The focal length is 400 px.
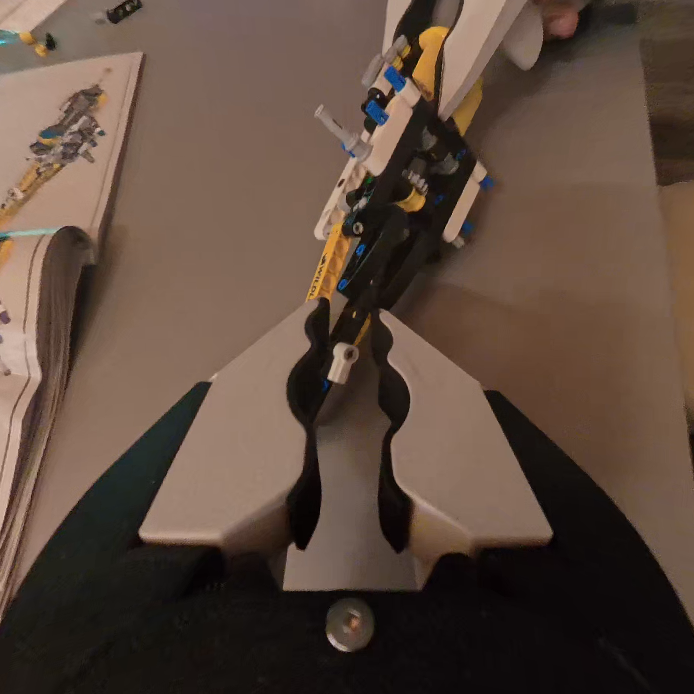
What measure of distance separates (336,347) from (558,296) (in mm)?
117

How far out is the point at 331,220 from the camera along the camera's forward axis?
0.594ft

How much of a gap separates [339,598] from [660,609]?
44 millimetres

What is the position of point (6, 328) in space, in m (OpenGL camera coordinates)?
(-0.167, 0.010, -0.203)

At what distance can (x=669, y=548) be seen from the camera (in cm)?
14.9

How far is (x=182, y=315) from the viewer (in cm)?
22.0

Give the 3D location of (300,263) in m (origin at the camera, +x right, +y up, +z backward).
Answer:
(-0.026, 0.047, -0.224)

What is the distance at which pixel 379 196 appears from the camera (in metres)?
0.16

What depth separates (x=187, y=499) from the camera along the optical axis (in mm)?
70

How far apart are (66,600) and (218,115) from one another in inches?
11.83

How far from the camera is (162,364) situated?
210mm

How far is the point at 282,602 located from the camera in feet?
0.17

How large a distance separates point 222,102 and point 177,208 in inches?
3.67

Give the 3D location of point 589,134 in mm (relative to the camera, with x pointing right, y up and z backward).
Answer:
(141, 125, -231)

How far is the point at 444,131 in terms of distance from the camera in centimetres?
18.0

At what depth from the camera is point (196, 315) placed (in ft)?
0.72

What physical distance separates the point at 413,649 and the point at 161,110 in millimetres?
347

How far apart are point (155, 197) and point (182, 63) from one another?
13.0 cm
